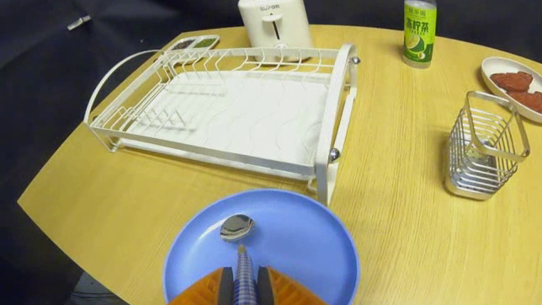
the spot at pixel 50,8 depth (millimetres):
597
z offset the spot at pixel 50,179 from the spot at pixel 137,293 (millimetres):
187
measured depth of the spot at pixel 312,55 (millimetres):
427
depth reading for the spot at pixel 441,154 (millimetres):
325
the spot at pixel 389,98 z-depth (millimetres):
422
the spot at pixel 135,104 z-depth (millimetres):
546
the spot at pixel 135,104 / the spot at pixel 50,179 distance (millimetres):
272
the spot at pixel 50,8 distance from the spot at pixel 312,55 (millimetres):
943
